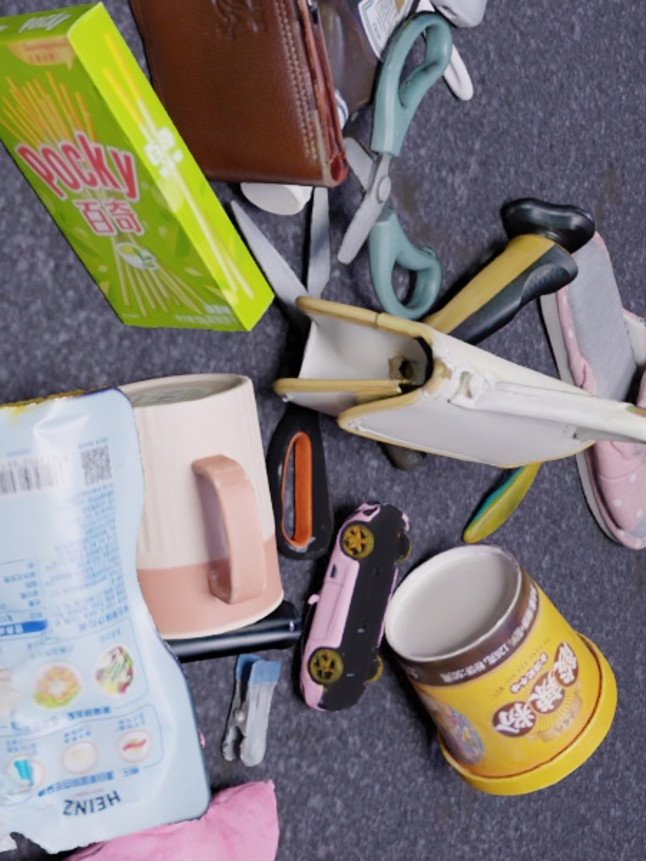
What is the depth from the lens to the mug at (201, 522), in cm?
59.9
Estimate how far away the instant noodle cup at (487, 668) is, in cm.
81.0
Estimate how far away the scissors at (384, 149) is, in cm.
75.3
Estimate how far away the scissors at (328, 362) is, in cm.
74.0
